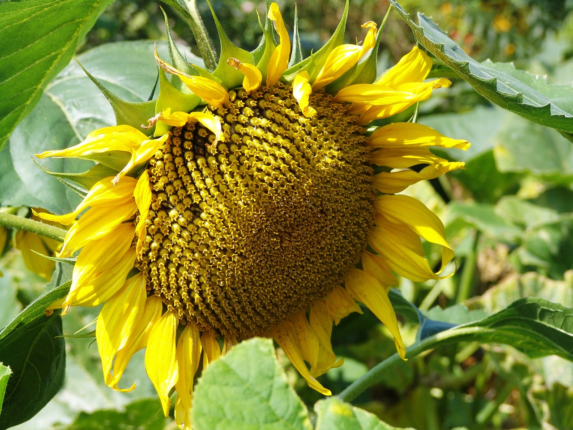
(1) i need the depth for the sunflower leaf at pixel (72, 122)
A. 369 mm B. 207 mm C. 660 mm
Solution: C.
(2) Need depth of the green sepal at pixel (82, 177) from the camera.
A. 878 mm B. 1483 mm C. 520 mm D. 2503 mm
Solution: C.
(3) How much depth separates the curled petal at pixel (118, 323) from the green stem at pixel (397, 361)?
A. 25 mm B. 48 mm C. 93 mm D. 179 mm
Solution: C.
